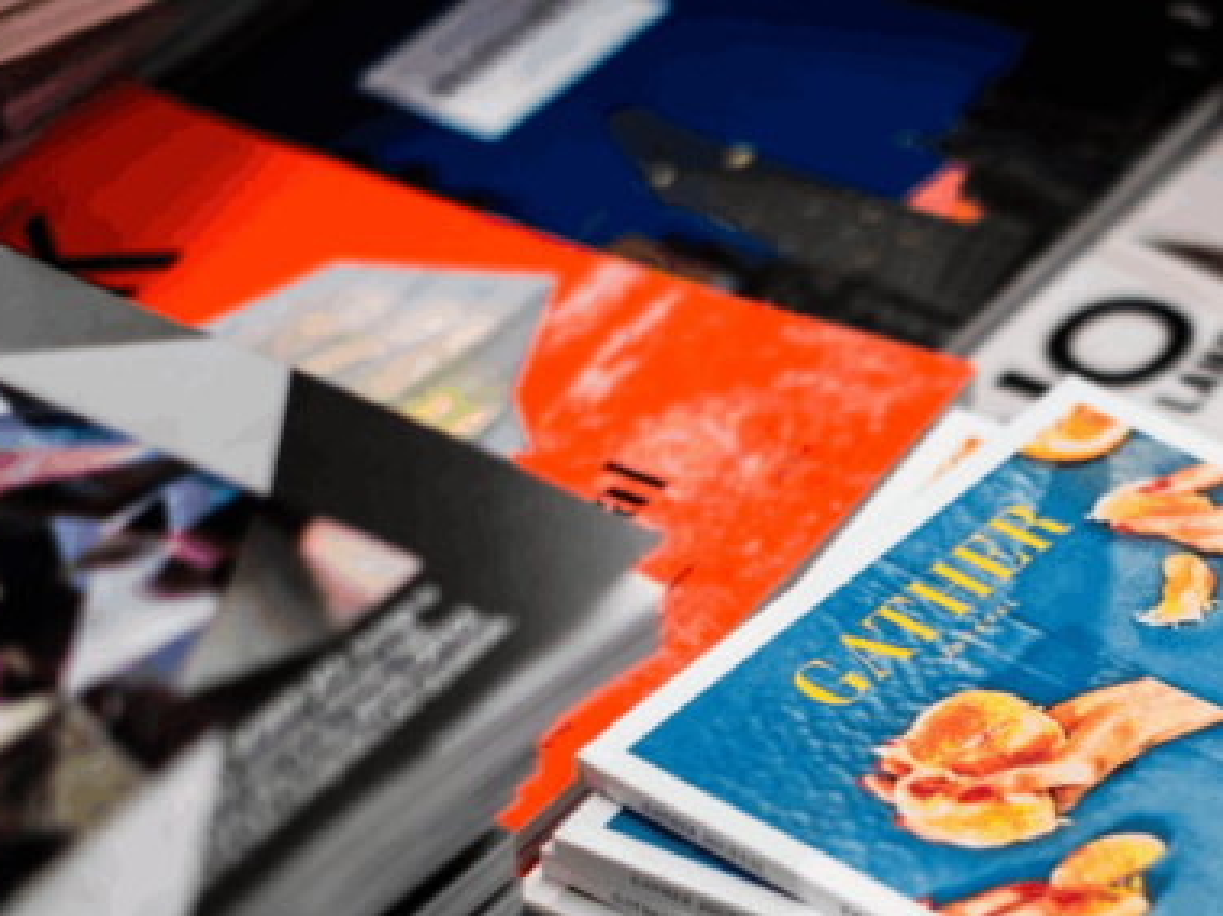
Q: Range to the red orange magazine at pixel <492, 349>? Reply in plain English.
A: Seen from the camera, the red orange magazine at pixel <492, 349> lies at a depth of 933 millimetres.
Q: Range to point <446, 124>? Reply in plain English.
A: Seen from the camera, point <446, 124> lies at a depth of 1069 millimetres.
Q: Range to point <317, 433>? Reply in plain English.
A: Seen from the camera, point <317, 433> lies at a depth of 711 millimetres.
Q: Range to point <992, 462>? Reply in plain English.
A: Seen from the camera, point <992, 462> lies at a depth of 859 millimetres.
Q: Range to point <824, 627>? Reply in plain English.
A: Seen from the camera, point <824, 627> lies at a depth of 808 millimetres.
